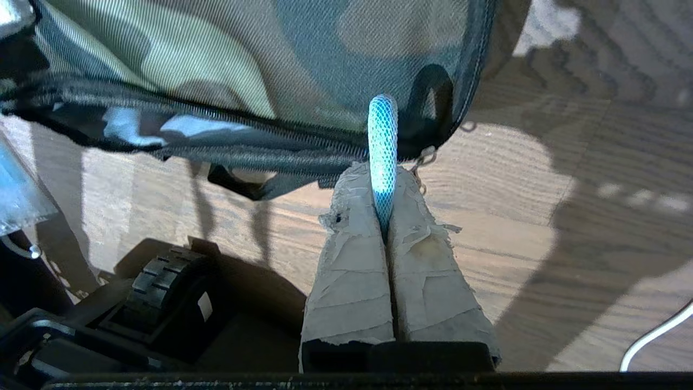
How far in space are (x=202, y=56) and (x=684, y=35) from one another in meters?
0.312

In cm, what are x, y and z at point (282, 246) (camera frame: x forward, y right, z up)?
(49.1, -9.1, -7.2)

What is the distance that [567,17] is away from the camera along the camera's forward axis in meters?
0.245

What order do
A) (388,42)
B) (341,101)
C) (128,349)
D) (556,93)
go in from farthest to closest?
(128,349) → (556,93) → (341,101) → (388,42)

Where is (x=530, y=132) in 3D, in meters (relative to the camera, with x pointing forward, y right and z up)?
(0.298, 0.161, 0.055)

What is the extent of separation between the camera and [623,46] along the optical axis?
0.802 feet

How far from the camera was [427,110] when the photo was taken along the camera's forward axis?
0.156m

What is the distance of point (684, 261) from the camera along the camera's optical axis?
1.042 ft

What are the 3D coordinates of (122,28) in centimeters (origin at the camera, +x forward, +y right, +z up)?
(18.1, -11.9, 8.9)

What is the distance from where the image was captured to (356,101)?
0.164 metres

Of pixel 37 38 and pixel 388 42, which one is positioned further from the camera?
pixel 37 38

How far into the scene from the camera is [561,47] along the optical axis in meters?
0.257

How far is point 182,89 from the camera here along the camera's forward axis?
19.2 centimetres

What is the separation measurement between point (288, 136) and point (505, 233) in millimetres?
276

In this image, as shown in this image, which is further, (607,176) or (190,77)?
(607,176)

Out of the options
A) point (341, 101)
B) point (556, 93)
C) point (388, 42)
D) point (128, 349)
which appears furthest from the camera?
point (128, 349)

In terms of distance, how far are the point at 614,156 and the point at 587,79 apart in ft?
0.239

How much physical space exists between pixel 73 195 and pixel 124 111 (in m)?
0.505

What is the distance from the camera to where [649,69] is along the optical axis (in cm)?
24.7

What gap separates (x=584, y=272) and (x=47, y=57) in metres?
0.485

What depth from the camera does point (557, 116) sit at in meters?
0.284

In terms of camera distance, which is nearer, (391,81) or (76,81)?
(391,81)

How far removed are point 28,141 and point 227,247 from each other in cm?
36.0
